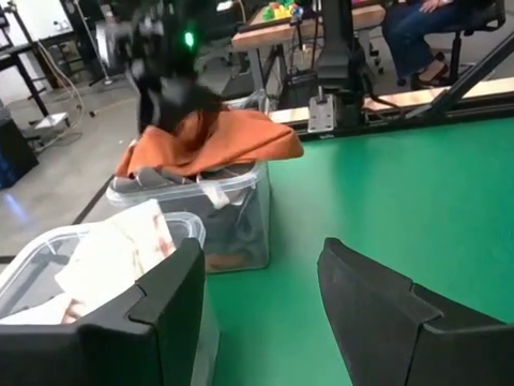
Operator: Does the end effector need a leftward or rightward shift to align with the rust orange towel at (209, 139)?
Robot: left
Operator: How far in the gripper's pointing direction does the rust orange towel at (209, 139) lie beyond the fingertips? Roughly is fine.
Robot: 31 centimetres
